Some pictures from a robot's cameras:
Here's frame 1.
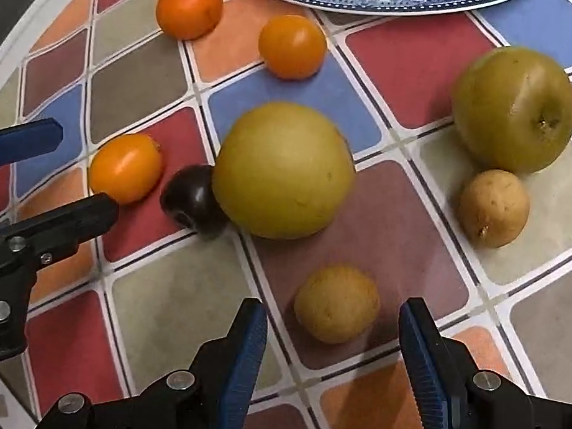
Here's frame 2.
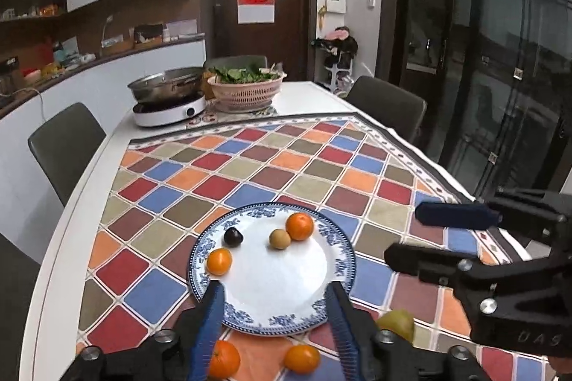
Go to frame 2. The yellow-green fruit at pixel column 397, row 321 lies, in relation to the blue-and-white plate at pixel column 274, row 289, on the right side of it in the image.
